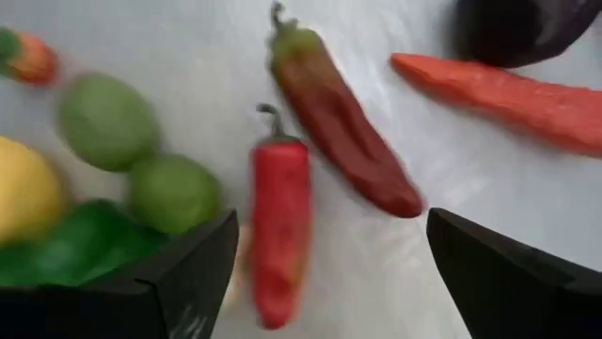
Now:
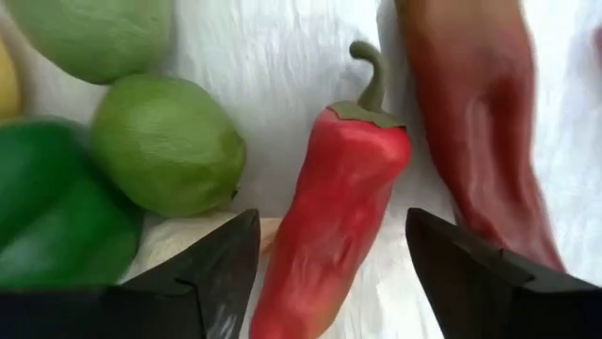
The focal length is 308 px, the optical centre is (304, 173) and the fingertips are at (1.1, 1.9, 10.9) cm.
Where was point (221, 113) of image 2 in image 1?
[196, 166]
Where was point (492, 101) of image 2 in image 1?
[337, 113]
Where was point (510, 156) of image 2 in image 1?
[357, 136]
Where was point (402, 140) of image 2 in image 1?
[299, 147]
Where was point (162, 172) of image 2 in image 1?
[171, 208]
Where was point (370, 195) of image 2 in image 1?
[293, 180]
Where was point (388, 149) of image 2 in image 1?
[293, 153]
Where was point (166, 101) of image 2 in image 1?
[163, 168]
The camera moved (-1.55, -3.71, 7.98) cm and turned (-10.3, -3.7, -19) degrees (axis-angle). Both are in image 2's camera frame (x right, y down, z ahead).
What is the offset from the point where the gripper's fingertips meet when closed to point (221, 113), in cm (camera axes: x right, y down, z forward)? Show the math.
Same point in image 1: (196, 166)
Lens distortion: small
Corrected for the turn = (196, 166) rotated by (10.3, 3.7, 19) degrees = (232, 79)
Parallax in y = 79 - 113 = -34 px
Pixels from centre = 79 - 173 = -94 px
Depth = (focal length * move down - pixels from centre * move ahead) / parallax = (308 * (-3.71) - (-94) * 7.98) / (-34) = (-1142.68 - (-750.12)) / (-34) = -392.56 / (-34) = 11.5 cm
Right of the camera = (x - centre x) * depth / focal length = (221 - 304) * 11.5 / 308 = -3.1 cm
Down from the camera = (y - centre y) * depth / focal length = (113 - 173) * 11.5 / 308 = -2.2 cm
Offset = (right, down, depth) - fingertips = (-3.1, -2.2, 11.5) - (1.1, 1.9, 10.9) = (-4.2, -4.1, 0.6) cm
Between the fingers? no
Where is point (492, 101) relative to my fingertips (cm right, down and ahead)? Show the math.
Same point in image 1: (337, 113)
Lens distortion: small
Corrected for the turn = (337, 113) rotated by (10.3, 3.7, 19) degrees = (388, 71)
Parallax in x = 388 - 492 = -104 px
Pixels from centre = 388 - 304 = 84 px
Depth = (focal length * move right - pixels from centre * move ahead) / parallax = (308 * (-1.55) - 84 * 7.98) / (-104) = (-477.4 - 670.32) / (-104) = -1147.72 / (-104) = 11.0 cm
Right of the camera = (x - centre x) * depth / focal length = (492 - 304) * 11.0 / 308 = 6.7 cm
Down from the camera = (y - centre y) * depth / focal length = (101 - 173) * 11.0 / 308 = -2.6 cm
Offset = (right, down, depth) - fingertips = (6.7, -2.6, 11.0) - (1.1, 1.9, 10.9) = (5.6, -4.5, 0.1) cm
Between the fingers? no
